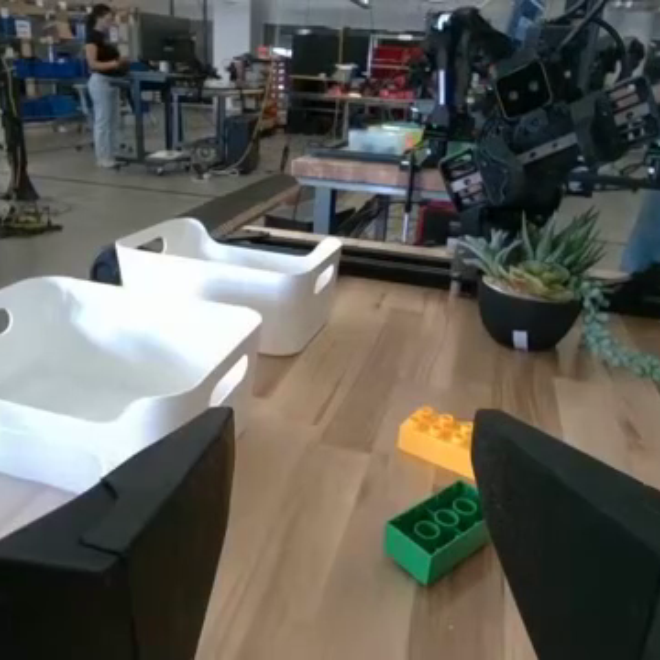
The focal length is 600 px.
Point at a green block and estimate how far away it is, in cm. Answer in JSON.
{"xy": [435, 534], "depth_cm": 31.1}
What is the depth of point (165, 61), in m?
4.85
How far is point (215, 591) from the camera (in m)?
0.29
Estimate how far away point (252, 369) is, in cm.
40.4
